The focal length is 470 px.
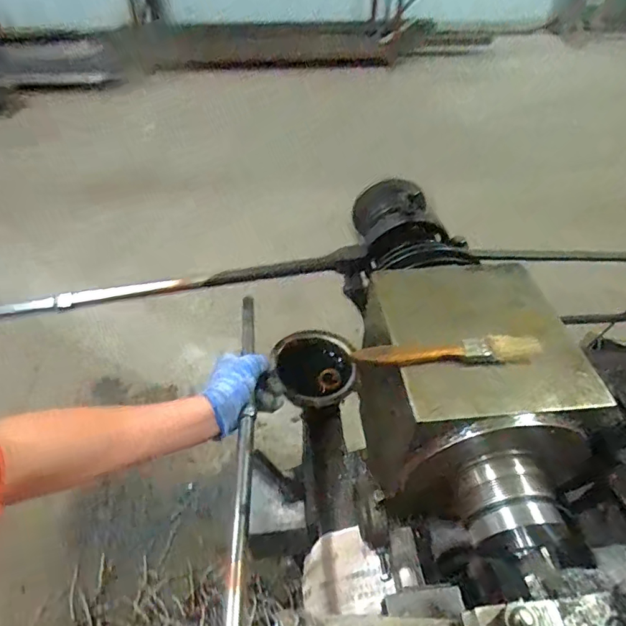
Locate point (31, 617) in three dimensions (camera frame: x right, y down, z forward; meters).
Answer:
(-0.665, 0.720, 1.118)

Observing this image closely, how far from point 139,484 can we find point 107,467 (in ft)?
3.31

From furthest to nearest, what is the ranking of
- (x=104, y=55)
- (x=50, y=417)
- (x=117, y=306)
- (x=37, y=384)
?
(x=37, y=384) > (x=117, y=306) > (x=50, y=417) > (x=104, y=55)

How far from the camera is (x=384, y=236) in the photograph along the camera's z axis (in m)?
0.58

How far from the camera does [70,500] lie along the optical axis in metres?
1.26

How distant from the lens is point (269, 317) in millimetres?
672

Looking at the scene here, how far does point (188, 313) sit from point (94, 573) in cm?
94.7

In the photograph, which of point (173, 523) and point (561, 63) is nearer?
point (561, 63)

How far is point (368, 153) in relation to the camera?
601mm

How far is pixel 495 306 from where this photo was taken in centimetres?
45.1

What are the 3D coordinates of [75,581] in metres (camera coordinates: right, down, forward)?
(-0.591, 0.668, 1.177)

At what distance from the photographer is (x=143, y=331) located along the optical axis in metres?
0.65

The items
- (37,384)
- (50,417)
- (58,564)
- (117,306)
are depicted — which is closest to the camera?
(50,417)

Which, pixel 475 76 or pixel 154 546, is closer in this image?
pixel 475 76

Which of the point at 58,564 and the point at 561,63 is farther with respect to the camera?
the point at 58,564

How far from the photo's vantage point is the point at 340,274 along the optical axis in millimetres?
634

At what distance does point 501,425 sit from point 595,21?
0.57 metres

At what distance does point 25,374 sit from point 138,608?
0.78 metres

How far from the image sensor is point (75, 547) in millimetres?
1220

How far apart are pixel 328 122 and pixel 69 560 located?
125.9 cm

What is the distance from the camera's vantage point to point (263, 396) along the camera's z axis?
0.58m

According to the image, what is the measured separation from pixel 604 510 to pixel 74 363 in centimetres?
72.6

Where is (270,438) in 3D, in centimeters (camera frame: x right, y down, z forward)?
(-6.3, 18.4, 69.6)
